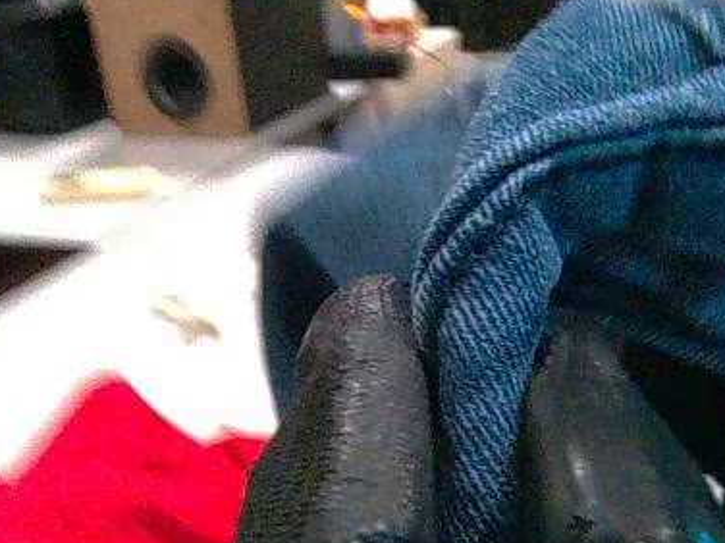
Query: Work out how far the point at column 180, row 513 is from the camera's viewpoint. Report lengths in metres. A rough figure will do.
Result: 0.32 meters.
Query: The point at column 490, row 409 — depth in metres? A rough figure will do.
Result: 0.07 meters.
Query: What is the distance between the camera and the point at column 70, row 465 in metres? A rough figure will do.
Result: 0.40 meters.
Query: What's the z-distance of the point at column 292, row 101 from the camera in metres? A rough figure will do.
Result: 1.07 meters.
